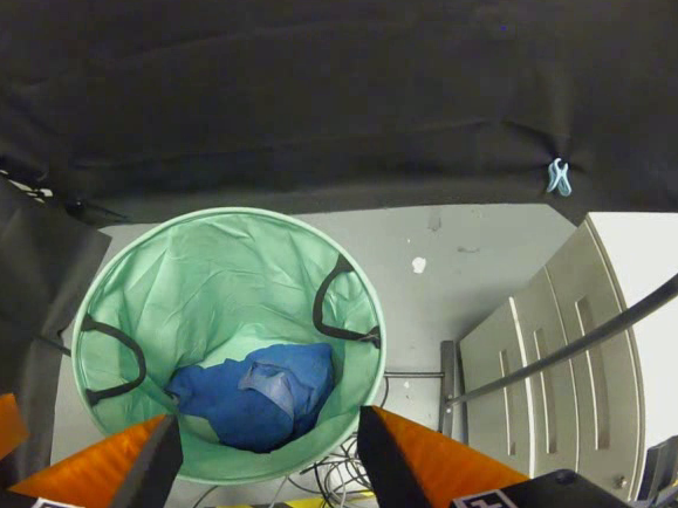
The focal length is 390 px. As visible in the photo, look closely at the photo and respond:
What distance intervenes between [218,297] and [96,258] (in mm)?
633

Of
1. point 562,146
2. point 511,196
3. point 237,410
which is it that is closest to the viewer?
point 237,410

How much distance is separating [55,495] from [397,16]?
2.601ft

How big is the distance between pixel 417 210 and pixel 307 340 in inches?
25.02

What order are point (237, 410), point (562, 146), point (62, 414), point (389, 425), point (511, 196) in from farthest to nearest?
point (511, 196) > point (562, 146) > point (62, 414) > point (237, 410) > point (389, 425)

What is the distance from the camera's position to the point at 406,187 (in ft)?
3.473

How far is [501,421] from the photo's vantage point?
0.597 metres

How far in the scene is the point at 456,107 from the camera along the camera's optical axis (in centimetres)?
79.5

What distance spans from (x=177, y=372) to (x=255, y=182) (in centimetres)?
58.8

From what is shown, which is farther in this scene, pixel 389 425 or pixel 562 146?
pixel 562 146

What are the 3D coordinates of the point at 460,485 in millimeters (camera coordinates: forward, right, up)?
(85, 40, -73)

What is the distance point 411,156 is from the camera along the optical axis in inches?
37.02

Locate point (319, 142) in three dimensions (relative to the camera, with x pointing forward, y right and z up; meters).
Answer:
(0.861, -0.039, 0.302)

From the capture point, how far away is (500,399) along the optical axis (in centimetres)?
62.0

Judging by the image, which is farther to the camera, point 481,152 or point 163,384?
point 481,152

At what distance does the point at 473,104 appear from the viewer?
790mm

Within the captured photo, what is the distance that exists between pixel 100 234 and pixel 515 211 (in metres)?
1.361

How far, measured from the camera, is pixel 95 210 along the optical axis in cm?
95.5

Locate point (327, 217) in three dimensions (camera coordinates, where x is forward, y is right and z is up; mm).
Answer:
(1156, -34, 129)

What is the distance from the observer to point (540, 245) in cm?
109.2

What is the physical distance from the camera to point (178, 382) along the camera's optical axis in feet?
2.065

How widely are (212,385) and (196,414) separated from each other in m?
0.072
